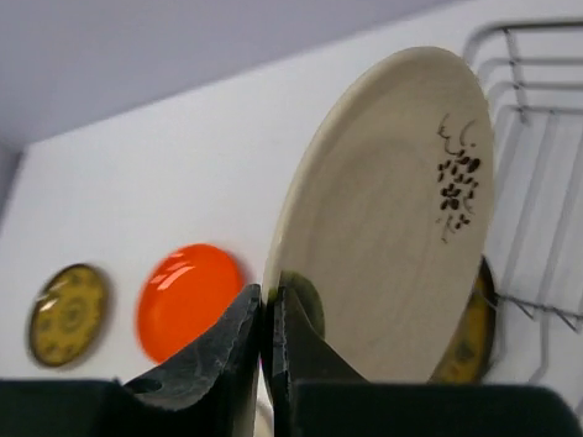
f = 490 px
Input: Can you tell me whether pixel (482, 24) or the cream sprigged plate at pixel (388, 214) is closer to the camera?
Output: The cream sprigged plate at pixel (388, 214)
